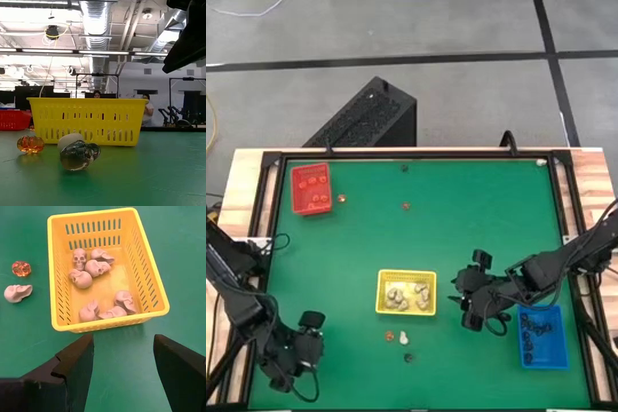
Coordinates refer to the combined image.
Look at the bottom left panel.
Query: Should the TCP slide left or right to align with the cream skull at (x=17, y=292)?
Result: left
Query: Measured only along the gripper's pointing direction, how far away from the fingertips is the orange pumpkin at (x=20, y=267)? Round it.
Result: 16 cm
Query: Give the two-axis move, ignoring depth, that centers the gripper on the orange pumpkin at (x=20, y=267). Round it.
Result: left 13 cm, up 2 cm
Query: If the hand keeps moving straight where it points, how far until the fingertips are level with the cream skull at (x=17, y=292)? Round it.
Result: 13 cm
